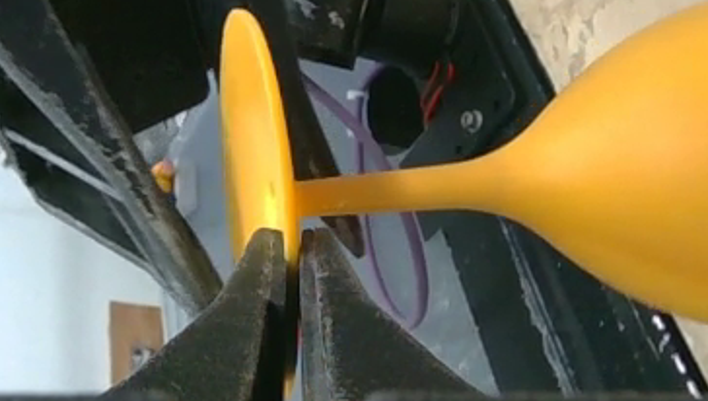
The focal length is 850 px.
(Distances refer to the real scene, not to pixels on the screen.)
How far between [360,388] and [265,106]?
3.12 inches

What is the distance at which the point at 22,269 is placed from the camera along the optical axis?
2.843 metres

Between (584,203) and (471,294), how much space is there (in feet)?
1.149

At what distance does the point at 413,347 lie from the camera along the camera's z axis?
0.301 ft

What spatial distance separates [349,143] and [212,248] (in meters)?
0.266

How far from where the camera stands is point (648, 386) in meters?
0.396

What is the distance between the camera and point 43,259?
2902 millimetres

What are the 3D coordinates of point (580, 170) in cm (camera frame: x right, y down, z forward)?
(4.2, -0.6, 16.0)

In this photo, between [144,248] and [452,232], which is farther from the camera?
[452,232]

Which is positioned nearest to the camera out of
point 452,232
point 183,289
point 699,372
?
point 183,289

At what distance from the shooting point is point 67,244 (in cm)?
298.0

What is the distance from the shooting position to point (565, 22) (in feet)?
1.557

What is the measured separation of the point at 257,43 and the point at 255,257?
1.97 inches

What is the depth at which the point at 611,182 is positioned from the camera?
0.157m

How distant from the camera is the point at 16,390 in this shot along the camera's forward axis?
2.610m

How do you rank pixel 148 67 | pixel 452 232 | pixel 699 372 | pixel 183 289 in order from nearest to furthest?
pixel 183 289, pixel 148 67, pixel 699 372, pixel 452 232

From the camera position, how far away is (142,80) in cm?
23.1

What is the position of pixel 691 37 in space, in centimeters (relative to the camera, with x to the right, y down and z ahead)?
(6.4, -3.1, 16.2)

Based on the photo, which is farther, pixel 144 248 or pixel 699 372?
pixel 699 372

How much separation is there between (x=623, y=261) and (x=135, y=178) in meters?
0.102

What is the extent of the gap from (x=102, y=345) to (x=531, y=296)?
2.609 metres

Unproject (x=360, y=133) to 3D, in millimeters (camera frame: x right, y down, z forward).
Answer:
(4, -51, 631)
